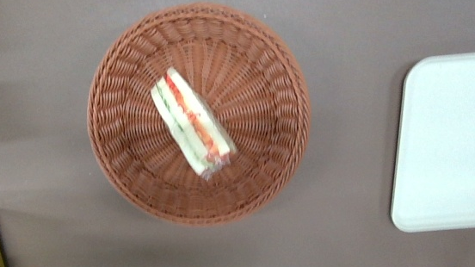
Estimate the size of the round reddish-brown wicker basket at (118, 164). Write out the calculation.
Real span ≈ 28.9 cm
Edge pixels: (87, 114), (310, 114)
Span in pixels = 310 - 87 = 223 px
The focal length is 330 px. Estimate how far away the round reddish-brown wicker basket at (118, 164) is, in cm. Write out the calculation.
Distance from the camera = focal length × real span / span in pixels = 330 × 28.9 / 223 = 42.8 cm
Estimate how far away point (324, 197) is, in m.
0.528
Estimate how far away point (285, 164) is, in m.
0.457
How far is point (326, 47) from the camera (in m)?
0.458
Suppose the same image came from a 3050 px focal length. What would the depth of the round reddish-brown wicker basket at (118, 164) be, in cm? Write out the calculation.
Distance from the camera = focal length × real span / span in pixels = 3050 × 28.9 / 223 = 395.3 cm
